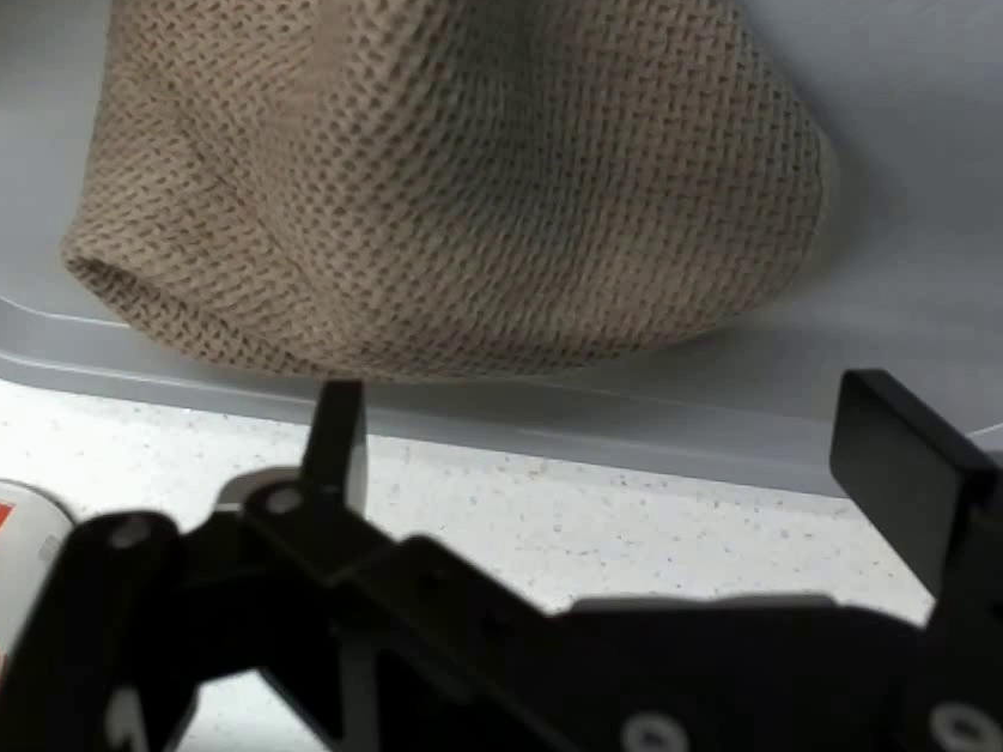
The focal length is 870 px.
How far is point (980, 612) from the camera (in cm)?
8.3
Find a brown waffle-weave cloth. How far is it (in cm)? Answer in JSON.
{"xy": [457, 163], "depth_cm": 18.8}
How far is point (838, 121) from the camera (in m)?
0.251
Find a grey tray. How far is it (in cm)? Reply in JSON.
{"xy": [973, 13], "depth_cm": 23.4}
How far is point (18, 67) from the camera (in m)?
0.253
